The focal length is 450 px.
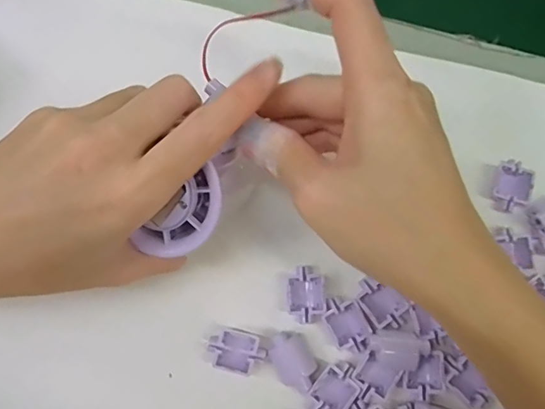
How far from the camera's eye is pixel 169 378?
0.233 m

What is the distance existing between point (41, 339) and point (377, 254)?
0.603ft

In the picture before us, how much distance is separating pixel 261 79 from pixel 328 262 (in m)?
0.111

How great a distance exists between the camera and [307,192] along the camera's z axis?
0.159 meters

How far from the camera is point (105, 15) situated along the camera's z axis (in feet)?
0.909

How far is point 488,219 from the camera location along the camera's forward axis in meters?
0.250

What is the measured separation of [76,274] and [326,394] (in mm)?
132

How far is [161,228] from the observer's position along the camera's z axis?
19.8 cm

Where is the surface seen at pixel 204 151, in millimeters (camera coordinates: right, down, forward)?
(-26, -21, 174)

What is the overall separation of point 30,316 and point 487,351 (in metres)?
0.216

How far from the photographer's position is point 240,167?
235 millimetres

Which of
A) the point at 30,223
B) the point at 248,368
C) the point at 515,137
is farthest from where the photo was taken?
the point at 515,137

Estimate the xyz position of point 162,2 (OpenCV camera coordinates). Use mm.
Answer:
(-67, -122, 274)

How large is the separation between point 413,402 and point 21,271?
18.8 cm

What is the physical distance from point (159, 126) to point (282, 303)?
0.117m

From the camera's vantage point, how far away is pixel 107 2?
0.275 meters

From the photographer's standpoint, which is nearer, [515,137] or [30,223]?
[30,223]

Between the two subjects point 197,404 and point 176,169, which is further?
point 197,404

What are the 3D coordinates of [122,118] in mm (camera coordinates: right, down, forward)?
(-58, -33, 174)

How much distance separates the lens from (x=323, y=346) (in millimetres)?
237

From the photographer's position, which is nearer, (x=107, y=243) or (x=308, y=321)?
(x=107, y=243)

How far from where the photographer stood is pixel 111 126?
17.2cm

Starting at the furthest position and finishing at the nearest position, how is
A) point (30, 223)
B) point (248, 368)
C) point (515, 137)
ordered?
point (515, 137) → point (248, 368) → point (30, 223)
